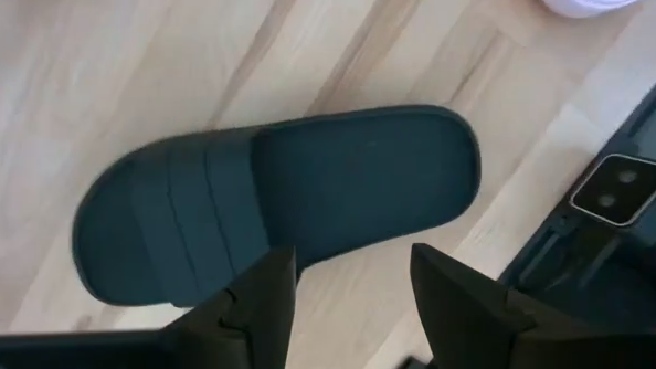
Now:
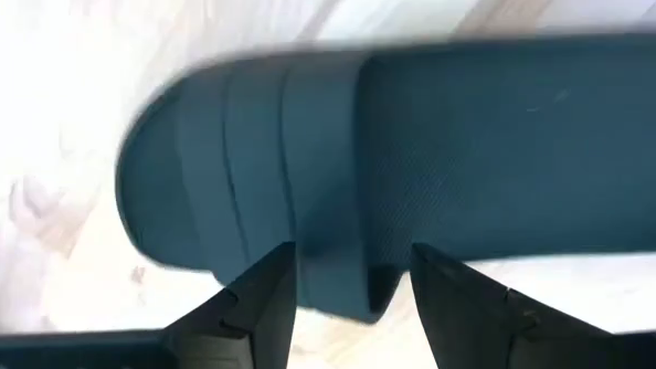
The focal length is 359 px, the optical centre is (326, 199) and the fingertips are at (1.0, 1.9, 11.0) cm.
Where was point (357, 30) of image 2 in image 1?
[245, 115]
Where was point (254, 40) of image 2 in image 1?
[174, 126]
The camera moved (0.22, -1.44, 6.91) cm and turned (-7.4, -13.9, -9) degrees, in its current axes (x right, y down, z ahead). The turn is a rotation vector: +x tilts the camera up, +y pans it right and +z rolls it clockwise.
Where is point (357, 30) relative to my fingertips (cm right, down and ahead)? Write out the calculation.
In image 1: (245, 115)
Lens distortion: small
Corrected for the turn = (245, 115) rotated by (7.4, 13.9, 9) degrees = (350, 61)
Disparity in y = 61 - 30 = 31 px
Pixels from centre = 61 - 199 = -138 px
Depth = (focal length * move down - pixels from centre * move ahead) / disparity = (359 * (-1.44) - (-138) * 6.91) / 31 = (-516.96 - (-953.58)) / 31 = 436.62 / 31 = 14.1 cm
Right of the camera = (x - centre x) * depth / focal length = (357 - 326) * 14.1 / 359 = 1.2 cm
Down from the camera = (y - centre y) * depth / focal length = (30 - 199) * 14.1 / 359 = -6.6 cm
From the fingertips = (right, down, depth) - fingertips = (1.2, -6.6, 14.1) - (1.0, 1.9, 11.0) = (0.2, -8.5, 3.1) cm
Between the fingers? no
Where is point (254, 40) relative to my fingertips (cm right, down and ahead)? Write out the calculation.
In image 1: (174, 126)
Lens distortion: small
Corrected for the turn = (174, 126) rotated by (7.4, 13.9, 9) degrees = (281, 67)
Disparity in x = 281 - 254 = 27 px
Pixels from centre = 281 - 326 = -45 px
Depth = (focal length * move right - pixels from centre * move ahead) / disparity = (359 * 0.22 - (-45) * 6.91) / 27 = (78.98 - (-310.95)) / 27 = 389.93 / 27 = 14.4 cm
Right of the camera = (x - centre x) * depth / focal length = (254 - 326) * 14.4 / 359 = -2.9 cm
Down from the camera = (y - centre y) * depth / focal length = (40 - 199) * 14.4 / 359 = -6.4 cm
From the fingertips = (right, down, depth) - fingertips = (-2.9, -6.4, 14.4) - (1.0, 1.9, 11.0) = (-3.9, -8.3, 3.4) cm
Between the fingers? no
